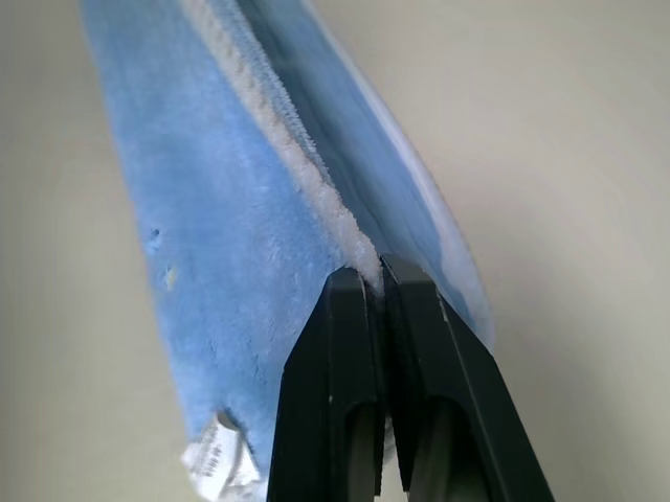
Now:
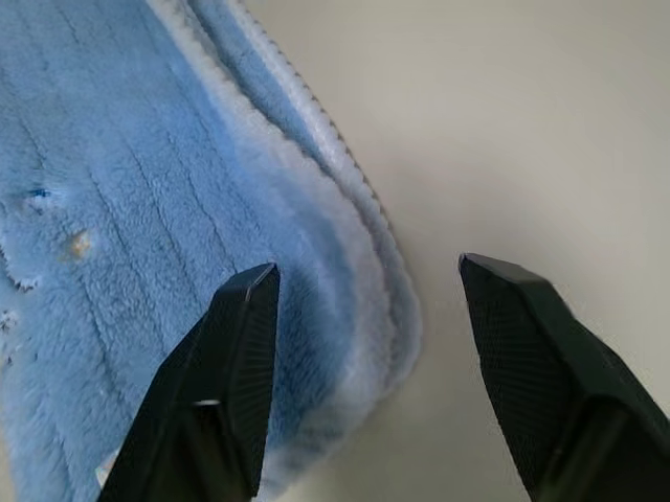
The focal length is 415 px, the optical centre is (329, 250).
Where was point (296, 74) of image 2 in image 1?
[407, 143]
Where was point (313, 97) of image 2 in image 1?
[419, 162]
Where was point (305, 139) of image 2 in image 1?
[414, 197]
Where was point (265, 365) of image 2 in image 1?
on the gripper
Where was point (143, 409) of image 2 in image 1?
on the gripper
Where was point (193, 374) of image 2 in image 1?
on the gripper
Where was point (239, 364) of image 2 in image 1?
on the gripper
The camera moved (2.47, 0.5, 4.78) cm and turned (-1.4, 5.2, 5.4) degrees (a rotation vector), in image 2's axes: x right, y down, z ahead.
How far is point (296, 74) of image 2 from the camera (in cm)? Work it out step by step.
Match in image 1: (407, 143)
Lens distortion: small
Without the rotation = (407, 143) rotated by (1.4, -5.2, -5.4) degrees = (358, 128)
Shift in x = 358 - 296 = 62 px
Pixels from centre = 358 - 329 = 29 px
Depth = (focal length × move right - pixels from centre × move ahead) / shift = (415 × 2.47 - 29 × 4.78) / 62 = (1025.05 - 138.62) / 62 = 886.43 / 62 = 14.3 cm
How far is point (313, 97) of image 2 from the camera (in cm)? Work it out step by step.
Match in image 1: (419, 162)
Lens distortion: small
Without the rotation = (419, 162) rotated by (1.4, -5.2, -5.4) degrees = (372, 146)
Shift in x = 372 - 313 = 59 px
Pixels from centre = 372 - 329 = 43 px
Depth = (focal length × move right - pixels from centre × move ahead) / shift = (415 × 2.47 - 43 × 4.78) / 59 = (1025.05 - 205.54) / 59 = 819.51 / 59 = 13.9 cm
